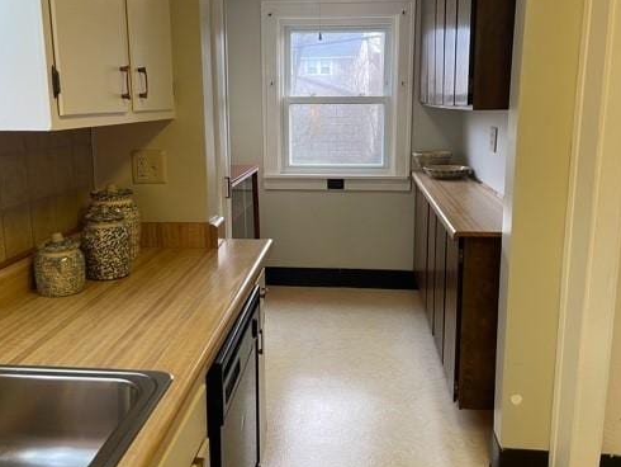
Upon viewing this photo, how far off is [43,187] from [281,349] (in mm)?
1905

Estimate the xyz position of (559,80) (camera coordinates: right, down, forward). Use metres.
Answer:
(0.80, -0.49, 1.85)

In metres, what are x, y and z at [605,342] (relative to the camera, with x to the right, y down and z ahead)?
(0.97, 0.35, 1.91)

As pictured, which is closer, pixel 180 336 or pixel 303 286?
pixel 180 336

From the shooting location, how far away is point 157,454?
36.8 inches

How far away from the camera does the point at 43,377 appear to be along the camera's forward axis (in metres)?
1.07

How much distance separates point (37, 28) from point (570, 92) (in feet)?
5.15

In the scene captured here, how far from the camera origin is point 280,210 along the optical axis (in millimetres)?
4357

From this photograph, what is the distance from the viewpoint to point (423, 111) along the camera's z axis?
414cm

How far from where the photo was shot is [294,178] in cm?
428

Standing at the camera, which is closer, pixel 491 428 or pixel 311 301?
pixel 491 428

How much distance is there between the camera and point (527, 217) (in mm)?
1938

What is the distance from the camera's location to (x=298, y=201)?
4334 millimetres

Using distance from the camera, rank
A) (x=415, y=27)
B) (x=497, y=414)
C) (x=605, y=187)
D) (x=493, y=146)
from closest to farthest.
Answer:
(x=605, y=187) < (x=497, y=414) < (x=493, y=146) < (x=415, y=27)

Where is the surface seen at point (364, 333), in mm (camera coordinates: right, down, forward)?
(330, 610, 3547)

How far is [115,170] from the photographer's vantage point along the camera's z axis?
200 centimetres

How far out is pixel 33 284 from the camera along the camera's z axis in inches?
61.5

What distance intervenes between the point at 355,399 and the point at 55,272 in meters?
1.70

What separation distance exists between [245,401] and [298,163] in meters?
2.91

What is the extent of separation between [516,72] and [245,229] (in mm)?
2352

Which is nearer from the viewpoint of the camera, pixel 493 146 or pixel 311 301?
pixel 493 146

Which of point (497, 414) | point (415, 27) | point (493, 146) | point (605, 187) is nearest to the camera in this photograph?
point (605, 187)

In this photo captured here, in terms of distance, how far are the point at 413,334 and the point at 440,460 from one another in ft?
4.09
